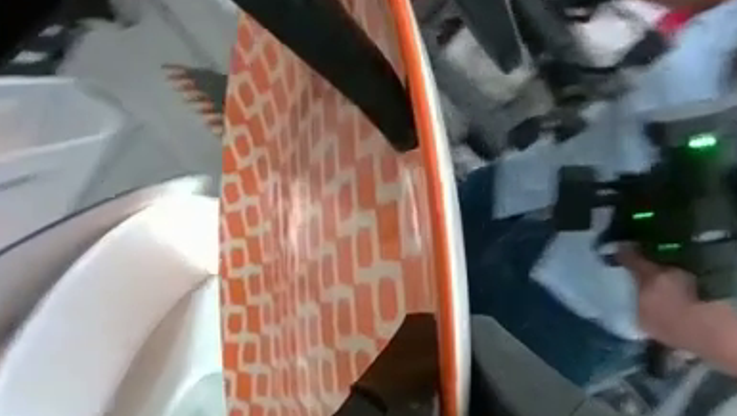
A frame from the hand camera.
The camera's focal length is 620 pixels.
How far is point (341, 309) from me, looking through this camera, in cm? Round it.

15

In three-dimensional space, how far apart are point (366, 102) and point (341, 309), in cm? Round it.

6

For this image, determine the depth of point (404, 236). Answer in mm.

130

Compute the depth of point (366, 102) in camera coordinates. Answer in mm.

117

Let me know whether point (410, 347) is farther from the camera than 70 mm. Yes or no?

yes

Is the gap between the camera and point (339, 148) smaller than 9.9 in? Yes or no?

yes

